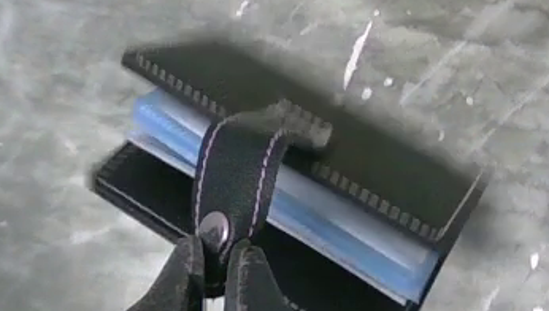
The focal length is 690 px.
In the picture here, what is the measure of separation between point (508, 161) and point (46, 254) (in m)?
0.196

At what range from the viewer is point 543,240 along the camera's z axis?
234 millimetres

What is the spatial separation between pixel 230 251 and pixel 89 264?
170mm

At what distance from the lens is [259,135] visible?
0.508 feet

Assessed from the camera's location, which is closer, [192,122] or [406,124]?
[192,122]

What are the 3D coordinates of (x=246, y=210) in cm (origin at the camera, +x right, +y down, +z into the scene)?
(-0.6, 1.2, 14.4)

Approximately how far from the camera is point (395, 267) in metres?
0.180

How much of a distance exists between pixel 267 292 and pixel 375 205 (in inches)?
2.78

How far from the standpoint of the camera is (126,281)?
287 millimetres

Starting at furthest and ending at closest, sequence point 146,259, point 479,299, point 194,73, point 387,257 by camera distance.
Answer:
point 146,259, point 479,299, point 194,73, point 387,257

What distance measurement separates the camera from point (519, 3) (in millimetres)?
235

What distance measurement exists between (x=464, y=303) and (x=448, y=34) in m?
0.094

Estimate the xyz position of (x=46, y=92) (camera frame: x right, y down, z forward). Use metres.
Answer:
(-0.099, -0.027, 0.297)

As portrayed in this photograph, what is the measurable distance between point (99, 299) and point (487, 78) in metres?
0.180

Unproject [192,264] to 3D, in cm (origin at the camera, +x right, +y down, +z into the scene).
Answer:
(-1.6, 2.1, 13.2)

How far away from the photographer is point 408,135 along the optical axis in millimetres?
247

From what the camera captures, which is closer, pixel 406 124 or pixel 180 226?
pixel 180 226

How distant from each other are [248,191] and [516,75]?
129 mm

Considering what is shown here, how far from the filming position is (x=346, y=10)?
0.833ft

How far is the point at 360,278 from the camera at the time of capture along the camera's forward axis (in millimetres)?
186

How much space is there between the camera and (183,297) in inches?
4.35

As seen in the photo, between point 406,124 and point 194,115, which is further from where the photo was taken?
point 406,124

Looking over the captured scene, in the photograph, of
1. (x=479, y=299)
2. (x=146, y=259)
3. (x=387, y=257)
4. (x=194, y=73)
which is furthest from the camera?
(x=146, y=259)
